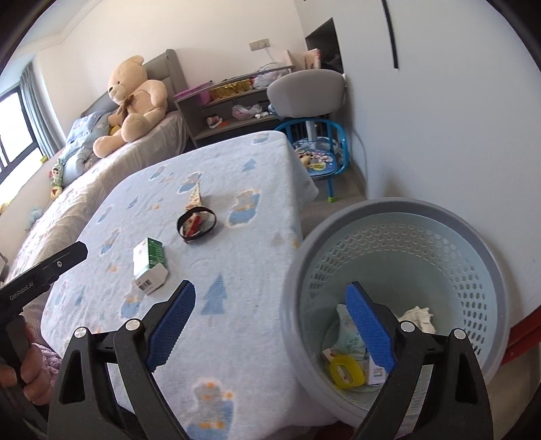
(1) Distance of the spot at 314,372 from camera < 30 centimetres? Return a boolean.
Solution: true
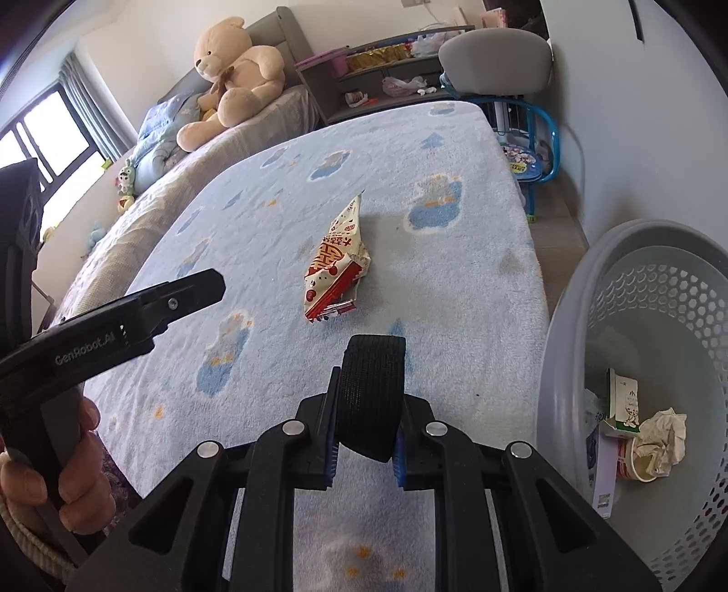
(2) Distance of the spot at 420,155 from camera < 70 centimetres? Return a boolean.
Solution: true
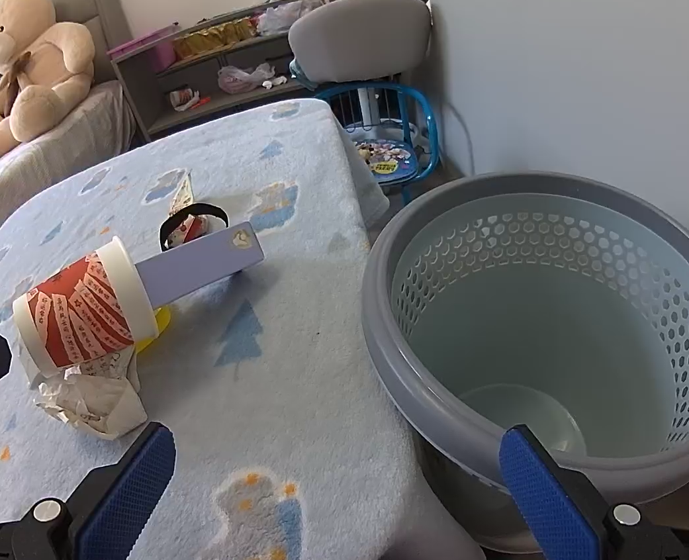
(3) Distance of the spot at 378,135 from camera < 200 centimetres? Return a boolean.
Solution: true
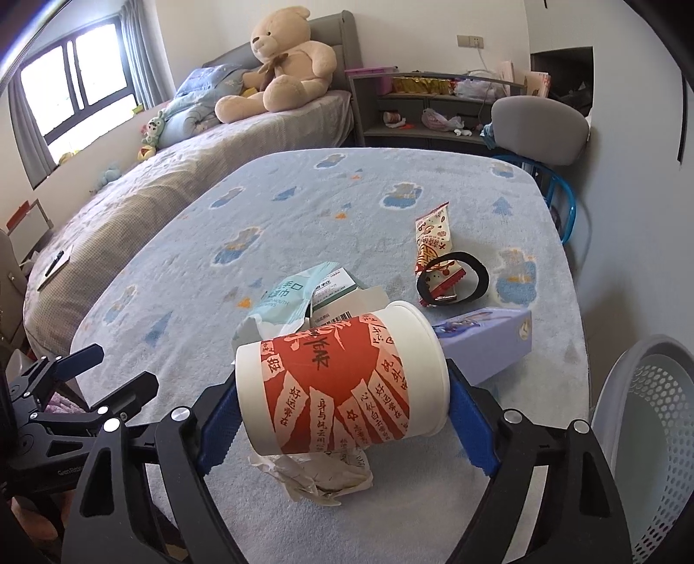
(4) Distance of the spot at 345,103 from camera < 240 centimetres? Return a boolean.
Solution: true
